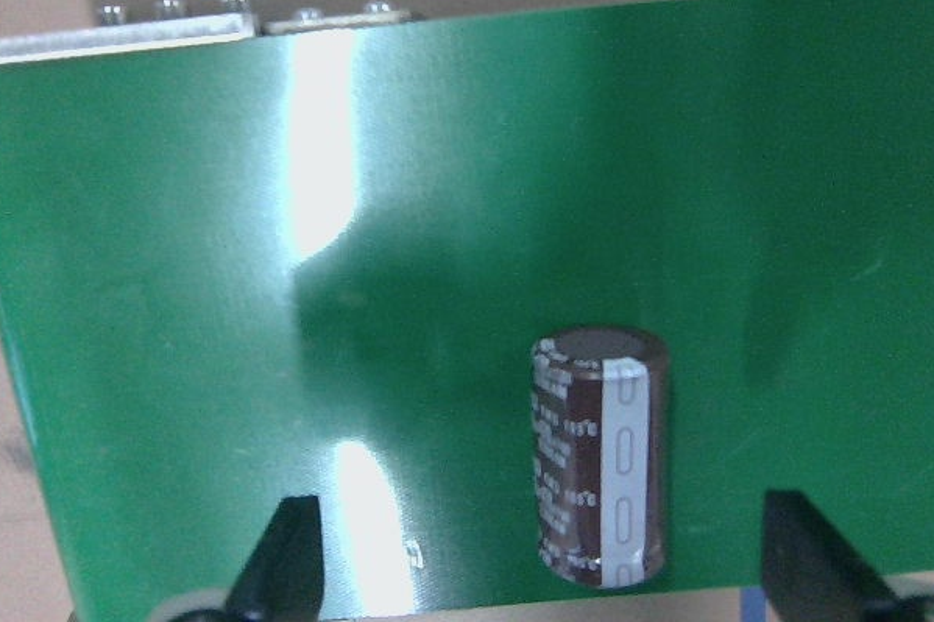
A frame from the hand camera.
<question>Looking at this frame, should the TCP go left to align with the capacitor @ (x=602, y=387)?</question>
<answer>No.</answer>
